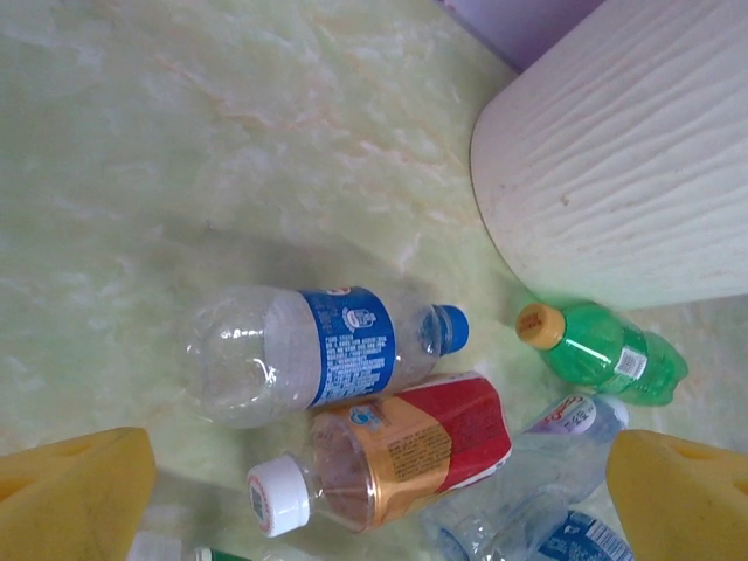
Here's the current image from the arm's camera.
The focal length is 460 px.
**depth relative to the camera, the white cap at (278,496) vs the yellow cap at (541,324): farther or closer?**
Closer

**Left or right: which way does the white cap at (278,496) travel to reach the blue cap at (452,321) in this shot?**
Right

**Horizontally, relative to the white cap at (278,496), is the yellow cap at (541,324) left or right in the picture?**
Right

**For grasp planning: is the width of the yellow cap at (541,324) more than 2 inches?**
No

